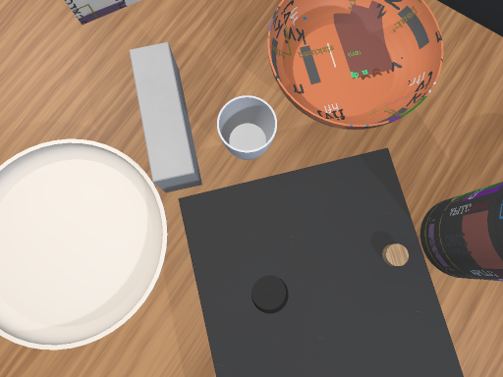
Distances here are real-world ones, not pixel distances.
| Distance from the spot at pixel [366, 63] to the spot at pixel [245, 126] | 0.127 metres |
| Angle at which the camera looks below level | 79 degrees |
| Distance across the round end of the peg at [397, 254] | 0.017 metres |
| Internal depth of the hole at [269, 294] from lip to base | 0.023 metres |
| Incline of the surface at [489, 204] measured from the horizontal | 90 degrees |
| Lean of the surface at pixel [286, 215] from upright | 90 degrees |
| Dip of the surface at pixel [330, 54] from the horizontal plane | 0 degrees |
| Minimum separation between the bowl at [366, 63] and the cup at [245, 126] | 0.017 metres |
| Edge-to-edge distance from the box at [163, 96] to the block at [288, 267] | 0.013 metres |
